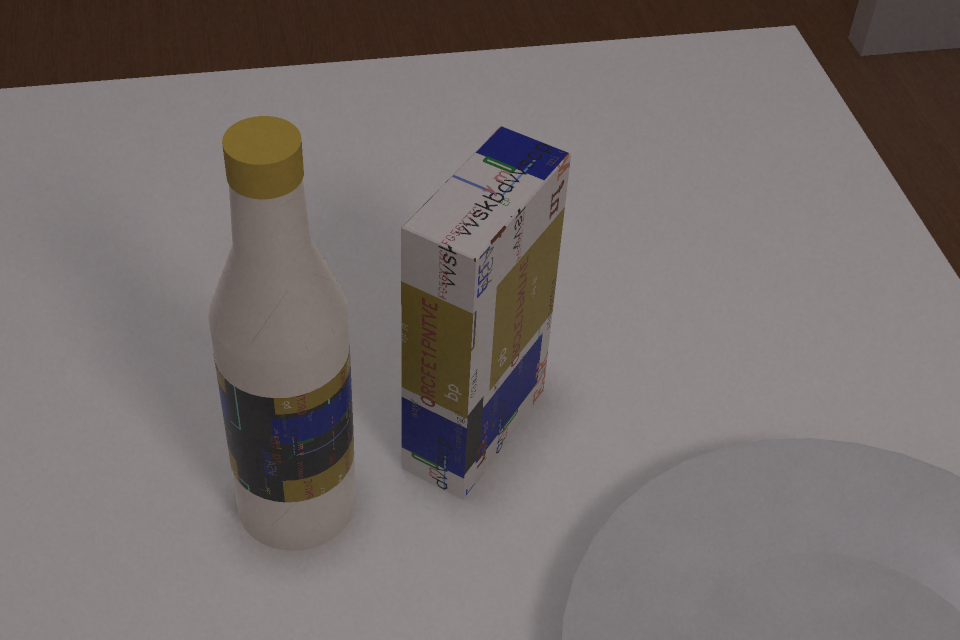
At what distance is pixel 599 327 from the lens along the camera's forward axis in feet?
2.489

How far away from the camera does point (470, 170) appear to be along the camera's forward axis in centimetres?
58.8

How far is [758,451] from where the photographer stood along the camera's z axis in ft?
2.196

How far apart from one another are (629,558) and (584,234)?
0.826 ft

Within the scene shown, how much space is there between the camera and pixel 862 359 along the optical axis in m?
0.750

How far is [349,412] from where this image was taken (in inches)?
23.77

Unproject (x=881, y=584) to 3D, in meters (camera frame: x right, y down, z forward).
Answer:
(0.196, 0.129, 0.639)

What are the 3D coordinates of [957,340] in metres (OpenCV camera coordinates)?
(0.279, 0.012, 0.764)

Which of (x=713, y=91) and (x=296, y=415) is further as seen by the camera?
(x=713, y=91)

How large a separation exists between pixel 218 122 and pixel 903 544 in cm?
51.1

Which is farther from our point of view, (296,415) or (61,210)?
(61,210)

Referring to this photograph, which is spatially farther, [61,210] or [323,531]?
[61,210]

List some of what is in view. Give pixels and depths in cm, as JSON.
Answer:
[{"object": "box", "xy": [478, 306], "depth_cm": 57.2}]

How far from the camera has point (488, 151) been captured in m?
0.598

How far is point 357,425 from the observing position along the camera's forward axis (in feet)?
2.296

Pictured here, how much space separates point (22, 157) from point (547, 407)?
388 millimetres

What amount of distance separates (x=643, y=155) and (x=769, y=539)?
1.027ft

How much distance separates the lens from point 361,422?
2.301ft
